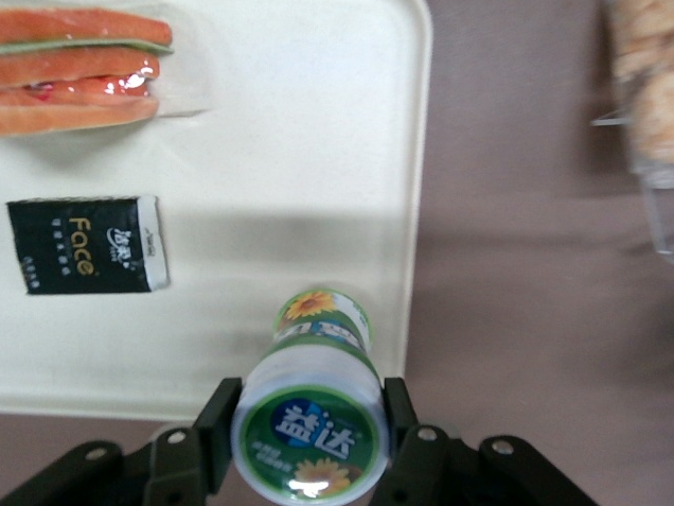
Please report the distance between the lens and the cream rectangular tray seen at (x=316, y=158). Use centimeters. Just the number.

23.8

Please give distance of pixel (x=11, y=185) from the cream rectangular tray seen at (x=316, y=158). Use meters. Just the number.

0.186

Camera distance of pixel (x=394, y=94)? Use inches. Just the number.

8.9

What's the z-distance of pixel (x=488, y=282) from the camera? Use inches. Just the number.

10.0

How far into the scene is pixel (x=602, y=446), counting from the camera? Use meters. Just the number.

0.278

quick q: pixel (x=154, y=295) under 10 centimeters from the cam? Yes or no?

no

